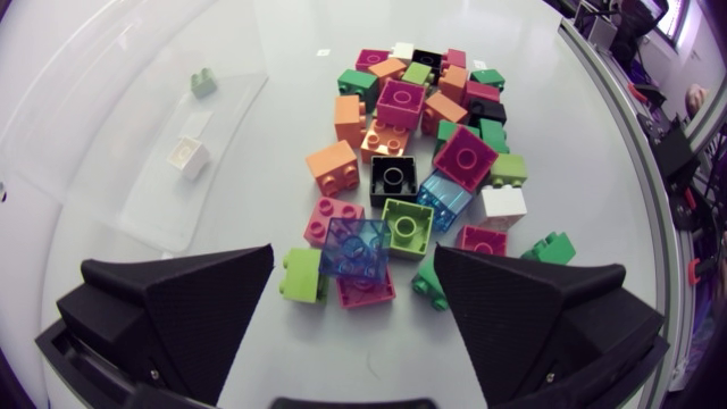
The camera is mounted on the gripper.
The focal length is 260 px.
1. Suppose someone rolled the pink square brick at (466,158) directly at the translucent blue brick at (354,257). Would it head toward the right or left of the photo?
Left
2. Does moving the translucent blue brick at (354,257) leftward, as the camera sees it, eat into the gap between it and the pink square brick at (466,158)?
No
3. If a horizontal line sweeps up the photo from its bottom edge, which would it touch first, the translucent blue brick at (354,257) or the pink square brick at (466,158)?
The translucent blue brick
